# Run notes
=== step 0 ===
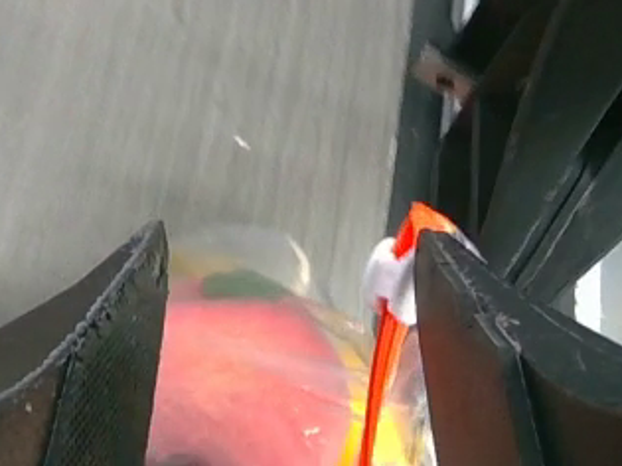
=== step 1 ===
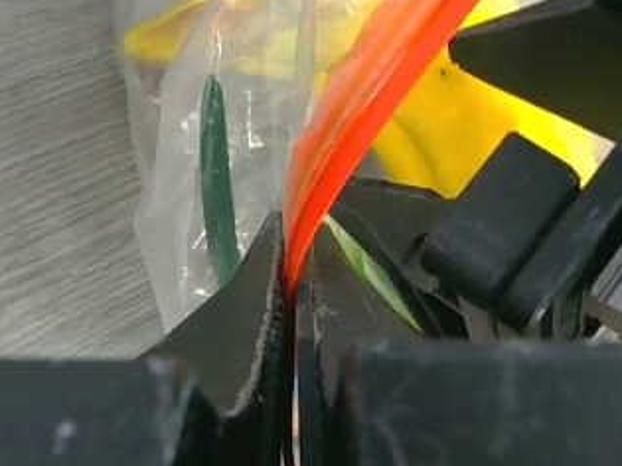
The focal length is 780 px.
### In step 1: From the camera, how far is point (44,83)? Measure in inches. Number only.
9.7

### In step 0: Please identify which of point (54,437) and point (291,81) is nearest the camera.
point (54,437)

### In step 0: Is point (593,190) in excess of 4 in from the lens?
yes

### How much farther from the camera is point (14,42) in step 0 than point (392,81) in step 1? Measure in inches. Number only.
10.5

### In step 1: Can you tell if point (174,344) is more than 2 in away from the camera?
yes

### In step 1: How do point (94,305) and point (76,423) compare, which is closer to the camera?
point (76,423)

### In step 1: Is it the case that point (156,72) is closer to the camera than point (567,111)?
no

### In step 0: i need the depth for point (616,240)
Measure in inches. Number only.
6.5

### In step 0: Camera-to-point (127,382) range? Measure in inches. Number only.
4.2

